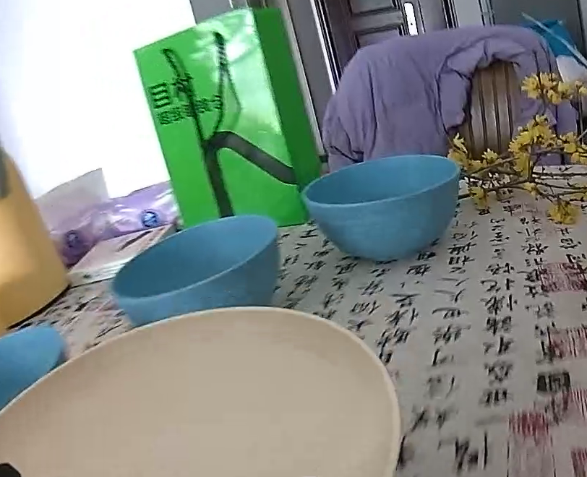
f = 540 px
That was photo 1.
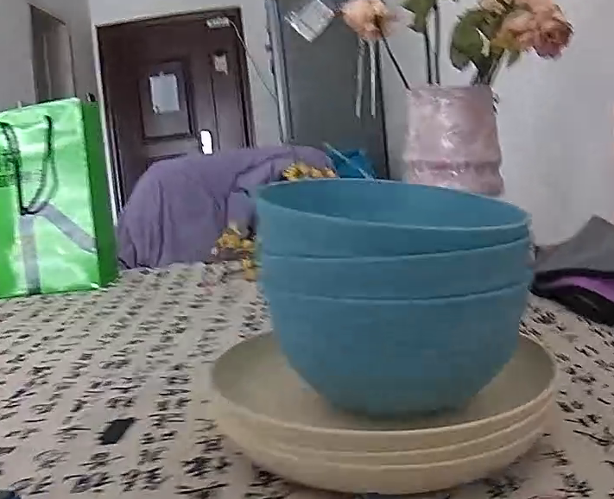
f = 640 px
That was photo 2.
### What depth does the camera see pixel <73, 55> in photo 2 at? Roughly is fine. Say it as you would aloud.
Four hundred forty-two centimetres

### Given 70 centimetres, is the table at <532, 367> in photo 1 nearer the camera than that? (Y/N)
Y

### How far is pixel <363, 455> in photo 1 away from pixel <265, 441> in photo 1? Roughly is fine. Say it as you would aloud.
Five centimetres

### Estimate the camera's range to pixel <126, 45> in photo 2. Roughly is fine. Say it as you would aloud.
Four hundred ninety-four centimetres

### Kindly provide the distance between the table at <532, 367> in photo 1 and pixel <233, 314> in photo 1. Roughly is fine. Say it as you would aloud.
Nineteen centimetres

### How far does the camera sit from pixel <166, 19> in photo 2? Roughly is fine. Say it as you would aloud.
Four hundred ninety-two centimetres

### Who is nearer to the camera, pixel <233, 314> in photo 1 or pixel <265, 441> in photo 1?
Pixel <265, 441> in photo 1

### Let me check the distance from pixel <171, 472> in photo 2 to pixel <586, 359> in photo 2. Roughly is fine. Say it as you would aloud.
Thirty-three centimetres

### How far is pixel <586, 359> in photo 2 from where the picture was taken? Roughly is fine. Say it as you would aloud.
Forty-six centimetres

